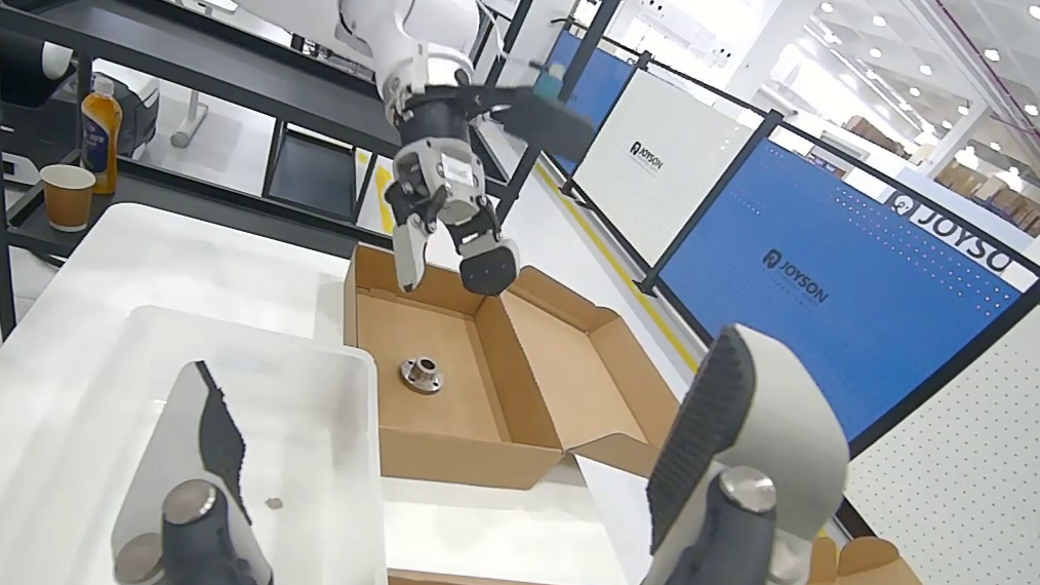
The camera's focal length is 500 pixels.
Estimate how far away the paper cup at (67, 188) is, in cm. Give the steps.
Actual size ≈ 9.9 cm
Endpoints: (67, 165), (67, 231)
Size in the image = 231 - 165 = 66 px
Depth = focal length * actual size / size in the image = 500 * 9.9 / 66 = 75.0 cm
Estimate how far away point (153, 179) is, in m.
0.871
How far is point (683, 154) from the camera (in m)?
2.398
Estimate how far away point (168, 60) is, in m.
0.590
